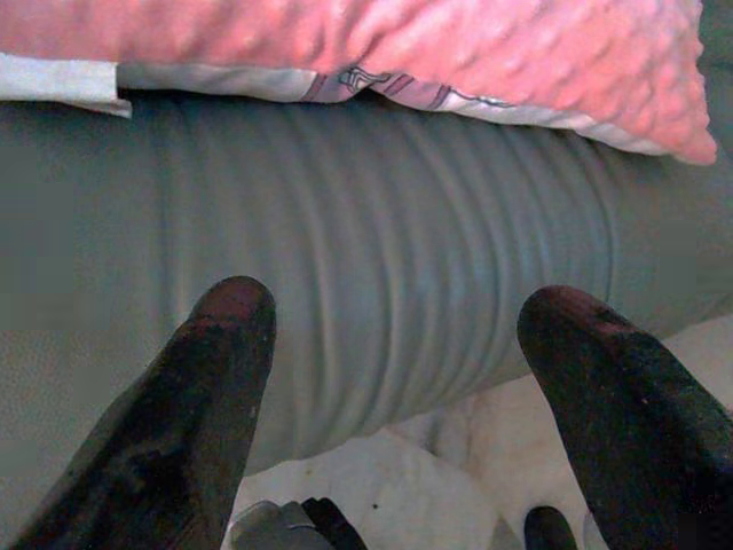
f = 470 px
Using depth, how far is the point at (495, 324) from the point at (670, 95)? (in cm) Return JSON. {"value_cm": 18}
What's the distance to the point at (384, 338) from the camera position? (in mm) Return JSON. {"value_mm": 227}
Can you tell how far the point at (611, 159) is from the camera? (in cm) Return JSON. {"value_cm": 30}
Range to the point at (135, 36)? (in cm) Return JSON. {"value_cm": 18}
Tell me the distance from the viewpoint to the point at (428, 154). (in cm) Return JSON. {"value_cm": 26}
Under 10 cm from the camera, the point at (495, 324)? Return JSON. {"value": false}
